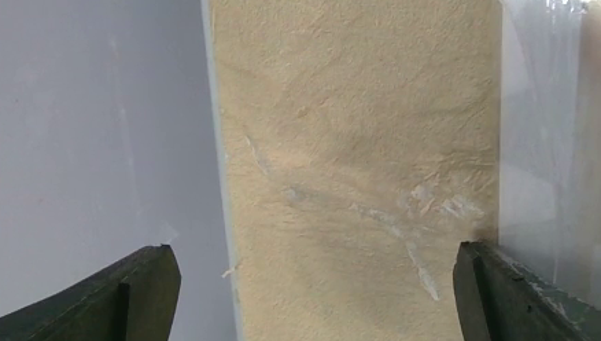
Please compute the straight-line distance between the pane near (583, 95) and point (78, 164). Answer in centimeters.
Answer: Around 17.4cm.
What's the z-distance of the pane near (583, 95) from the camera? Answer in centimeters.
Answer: I'd say 11.5cm.
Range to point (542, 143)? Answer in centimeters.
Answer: The depth is 12.5cm.
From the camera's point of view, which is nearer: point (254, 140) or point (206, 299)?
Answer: Point (254, 140) is the nearer one.
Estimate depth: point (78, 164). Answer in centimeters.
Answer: 22.0cm or so.
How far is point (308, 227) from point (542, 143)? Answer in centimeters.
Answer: Close to 8.1cm.
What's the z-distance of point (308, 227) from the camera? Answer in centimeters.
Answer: 18.4cm.
